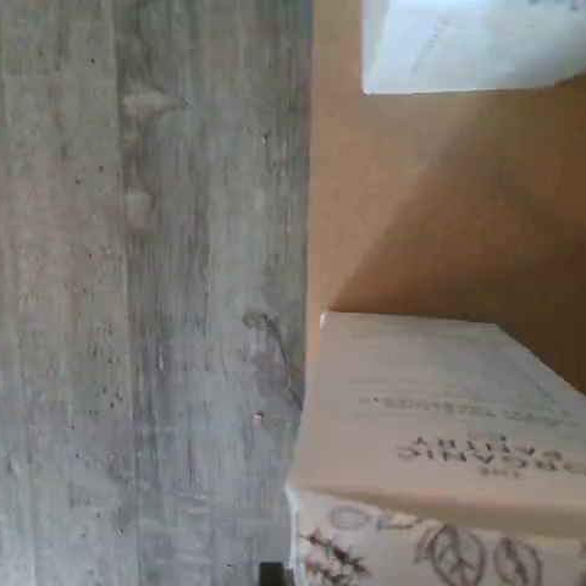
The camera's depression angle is 81°.
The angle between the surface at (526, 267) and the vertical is 87°.
